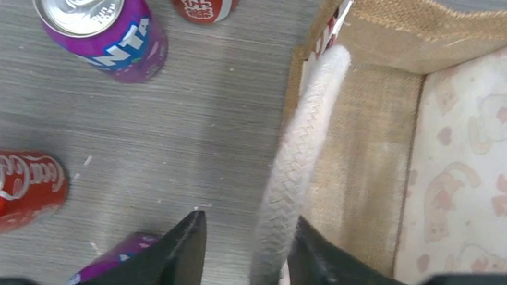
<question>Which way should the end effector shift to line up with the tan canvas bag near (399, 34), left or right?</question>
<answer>right</answer>
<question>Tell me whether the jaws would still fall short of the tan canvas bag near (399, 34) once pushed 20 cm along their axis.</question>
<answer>nope</answer>
